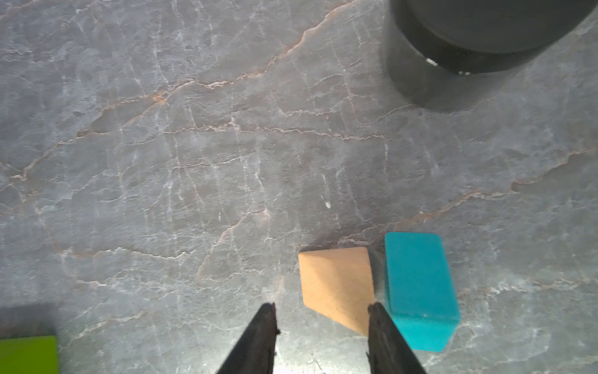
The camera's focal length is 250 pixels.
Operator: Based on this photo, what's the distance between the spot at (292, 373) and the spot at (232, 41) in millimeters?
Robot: Estimated: 199 millimetres.
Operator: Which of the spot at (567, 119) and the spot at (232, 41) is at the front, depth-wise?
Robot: The spot at (567, 119) is closer.
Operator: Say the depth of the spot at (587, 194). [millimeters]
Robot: Somewhere near 116 millimetres.
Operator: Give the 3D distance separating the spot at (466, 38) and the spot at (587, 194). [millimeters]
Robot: Straight line: 111 millimetres.
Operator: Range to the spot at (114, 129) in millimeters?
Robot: It's 187 millimetres away.
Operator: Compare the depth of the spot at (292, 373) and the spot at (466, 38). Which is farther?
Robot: Farther: the spot at (292, 373)
